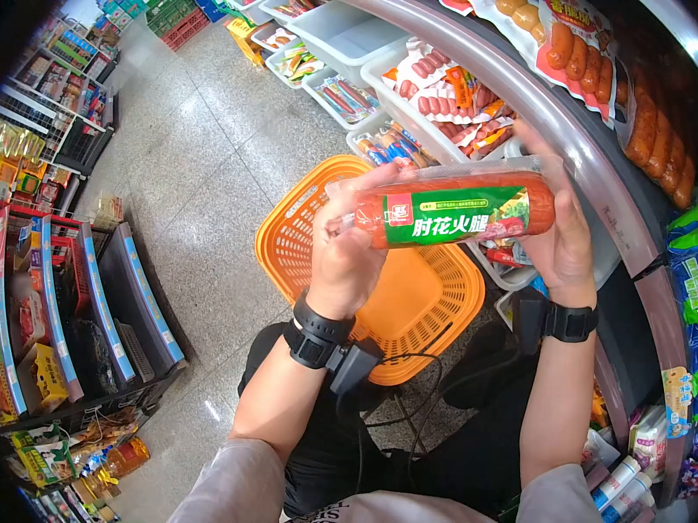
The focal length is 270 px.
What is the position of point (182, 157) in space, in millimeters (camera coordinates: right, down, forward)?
(-747, -459, 962)

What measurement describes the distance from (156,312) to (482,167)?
1082mm

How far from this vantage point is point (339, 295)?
0.719ft

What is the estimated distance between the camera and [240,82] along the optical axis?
0.946m

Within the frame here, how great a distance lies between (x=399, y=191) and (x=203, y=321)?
945 millimetres

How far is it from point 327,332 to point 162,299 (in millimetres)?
1002

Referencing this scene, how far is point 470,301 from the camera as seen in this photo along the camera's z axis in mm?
481

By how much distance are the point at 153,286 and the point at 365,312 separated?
88.9cm

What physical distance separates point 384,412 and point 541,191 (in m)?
0.789

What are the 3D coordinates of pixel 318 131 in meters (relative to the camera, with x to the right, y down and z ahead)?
(-0.110, -0.447, 0.846)

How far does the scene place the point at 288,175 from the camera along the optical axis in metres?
0.847

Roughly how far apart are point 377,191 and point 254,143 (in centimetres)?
89.7

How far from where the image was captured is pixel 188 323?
0.885 metres

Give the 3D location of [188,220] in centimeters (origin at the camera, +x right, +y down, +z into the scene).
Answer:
(-64.0, -16.4, 92.0)

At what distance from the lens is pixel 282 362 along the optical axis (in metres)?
0.258

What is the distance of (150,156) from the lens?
3.335 feet

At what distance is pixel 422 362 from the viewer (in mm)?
482

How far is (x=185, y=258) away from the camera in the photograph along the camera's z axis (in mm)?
906
